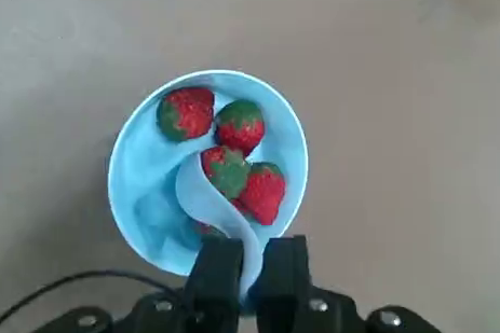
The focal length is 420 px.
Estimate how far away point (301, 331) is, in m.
0.093
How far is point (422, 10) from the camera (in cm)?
36.4
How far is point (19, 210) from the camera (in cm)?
23.4
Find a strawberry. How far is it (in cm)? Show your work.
Position in the image: (226, 170)
Edges: (207, 150), (243, 185)
Apparent size = sqrt((243 - 207)^2 + (185 - 150)^2) = 50 px
True size ≈ 3.1 cm
Depth = focal length * true size / apparent size = 420 * 3.1 / 50 = 26.0 cm
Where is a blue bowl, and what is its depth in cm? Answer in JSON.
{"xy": [139, 176], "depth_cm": 25.2}
